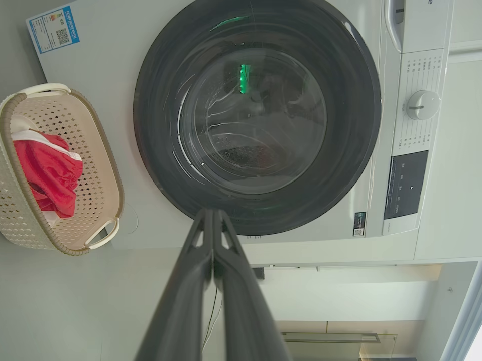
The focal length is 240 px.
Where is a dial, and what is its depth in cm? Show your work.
Position in the image: (422, 108)
Endpoints: (406, 105), (439, 105)
Span in the image = 439 - 406 = 33 px
Real span ≈ 6.2 cm
Distance = focal length × real span / span in the image = 240 × 6.2 / 33 = 45.1 cm
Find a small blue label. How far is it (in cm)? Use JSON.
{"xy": [53, 29], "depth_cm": 45.6}
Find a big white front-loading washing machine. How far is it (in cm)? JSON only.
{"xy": [266, 98], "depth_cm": 48.4}
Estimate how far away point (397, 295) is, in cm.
255.6
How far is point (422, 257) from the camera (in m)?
1.106
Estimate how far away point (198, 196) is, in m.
0.530
